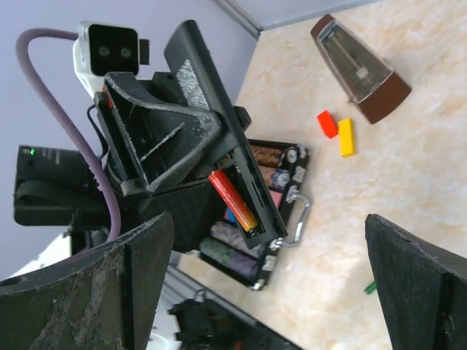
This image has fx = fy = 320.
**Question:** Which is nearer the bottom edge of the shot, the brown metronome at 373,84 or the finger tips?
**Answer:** the finger tips

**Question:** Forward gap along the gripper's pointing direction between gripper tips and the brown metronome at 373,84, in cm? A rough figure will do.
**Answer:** around 37 cm

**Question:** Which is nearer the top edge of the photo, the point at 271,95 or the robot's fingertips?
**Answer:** the point at 271,95

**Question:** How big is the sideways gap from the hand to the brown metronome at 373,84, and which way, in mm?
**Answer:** right 165 mm

